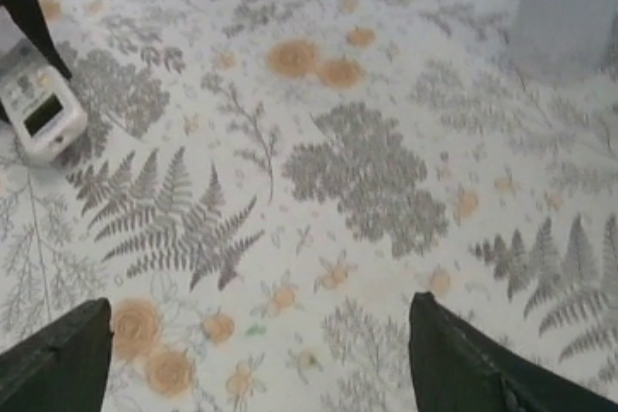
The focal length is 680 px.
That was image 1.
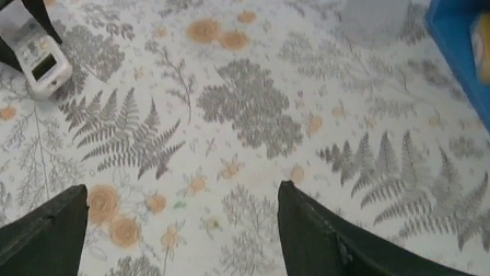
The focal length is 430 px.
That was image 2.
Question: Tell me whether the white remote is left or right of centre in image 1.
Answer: left

